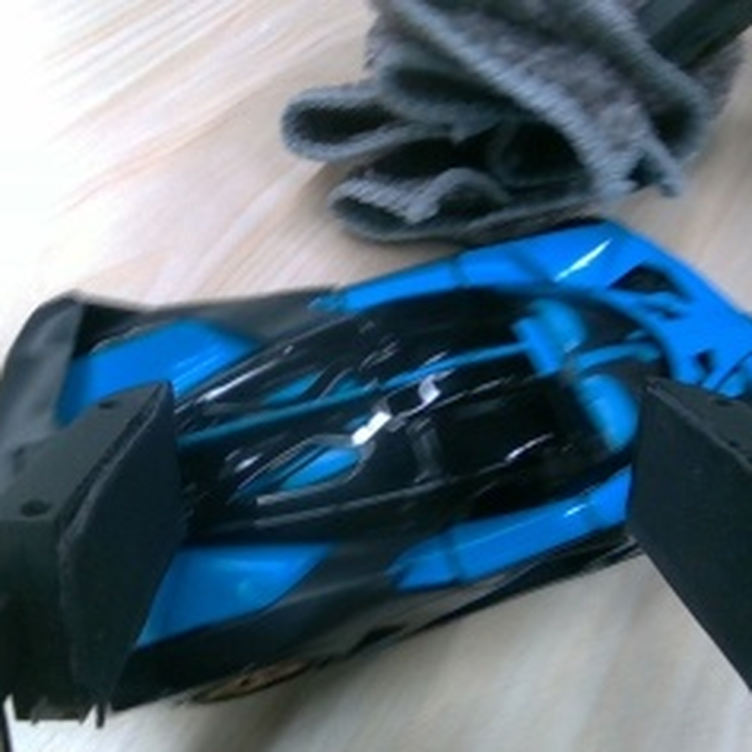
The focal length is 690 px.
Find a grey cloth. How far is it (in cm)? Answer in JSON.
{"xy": [496, 61], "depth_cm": 12.1}
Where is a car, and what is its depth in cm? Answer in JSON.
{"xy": [407, 404], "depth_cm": 9.8}
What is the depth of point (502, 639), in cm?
12.5
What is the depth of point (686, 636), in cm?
12.8
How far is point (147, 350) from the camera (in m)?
0.101
